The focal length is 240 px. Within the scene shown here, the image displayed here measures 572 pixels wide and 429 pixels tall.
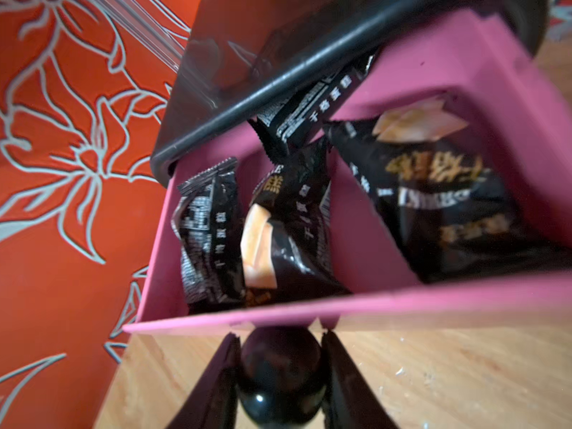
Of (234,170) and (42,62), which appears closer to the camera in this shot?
(234,170)

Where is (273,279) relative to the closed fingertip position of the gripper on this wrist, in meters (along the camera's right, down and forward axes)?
(-0.003, -0.025, 0.000)

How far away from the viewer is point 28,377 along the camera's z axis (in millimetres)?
396

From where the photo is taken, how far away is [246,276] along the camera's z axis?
10.0cm

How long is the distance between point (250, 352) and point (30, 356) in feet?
1.82

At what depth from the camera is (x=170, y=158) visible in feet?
0.51

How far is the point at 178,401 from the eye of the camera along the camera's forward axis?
325mm

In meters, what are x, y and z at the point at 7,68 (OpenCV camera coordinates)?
(-0.391, -0.191, 0.320)

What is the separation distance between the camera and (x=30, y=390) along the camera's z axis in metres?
0.40

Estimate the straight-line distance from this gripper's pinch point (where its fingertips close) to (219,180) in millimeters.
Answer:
88

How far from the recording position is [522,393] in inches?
6.35

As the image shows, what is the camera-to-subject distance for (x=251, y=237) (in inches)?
3.96

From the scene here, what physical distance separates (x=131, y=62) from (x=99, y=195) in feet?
0.77

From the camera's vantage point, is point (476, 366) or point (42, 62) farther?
point (42, 62)

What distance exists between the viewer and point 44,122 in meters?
0.36

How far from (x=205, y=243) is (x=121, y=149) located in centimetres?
42.7

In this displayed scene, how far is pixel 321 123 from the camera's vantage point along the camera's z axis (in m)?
0.14

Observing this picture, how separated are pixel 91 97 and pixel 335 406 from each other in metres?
0.53

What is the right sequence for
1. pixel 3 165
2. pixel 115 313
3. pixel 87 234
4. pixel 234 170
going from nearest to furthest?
pixel 234 170
pixel 3 165
pixel 87 234
pixel 115 313

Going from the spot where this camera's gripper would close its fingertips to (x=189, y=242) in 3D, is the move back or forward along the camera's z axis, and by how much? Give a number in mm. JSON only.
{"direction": "forward", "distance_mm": 34}

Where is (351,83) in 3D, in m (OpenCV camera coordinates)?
(0.034, -0.063, 0.123)

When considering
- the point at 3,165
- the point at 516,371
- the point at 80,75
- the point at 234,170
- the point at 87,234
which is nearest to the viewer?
the point at 234,170

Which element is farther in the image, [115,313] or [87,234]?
[115,313]

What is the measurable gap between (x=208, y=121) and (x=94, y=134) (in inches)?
15.88

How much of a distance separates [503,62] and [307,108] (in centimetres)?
8.2

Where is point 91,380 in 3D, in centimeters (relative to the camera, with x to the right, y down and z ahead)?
(-38.5, 30.5, 46.9)

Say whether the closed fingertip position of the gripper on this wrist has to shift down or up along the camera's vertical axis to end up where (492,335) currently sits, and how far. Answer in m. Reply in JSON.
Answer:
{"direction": "down", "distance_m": 0.032}
